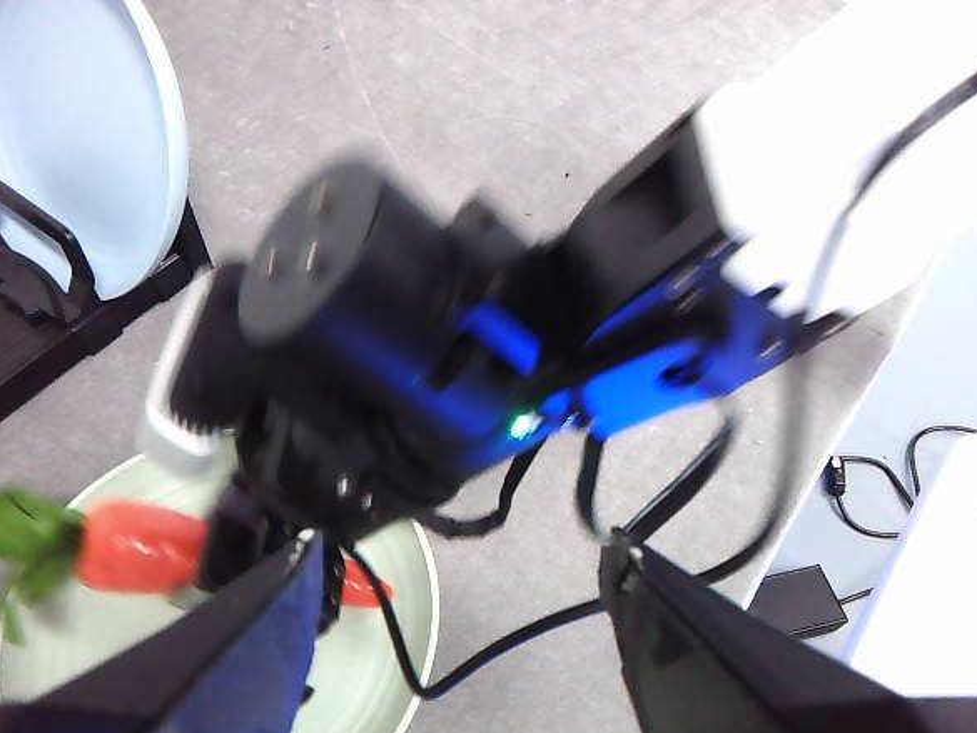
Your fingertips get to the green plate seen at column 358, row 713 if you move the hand 4.9 cm left, 18.7 cm down and 16.4 cm forward.
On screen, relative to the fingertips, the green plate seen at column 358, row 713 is lower.
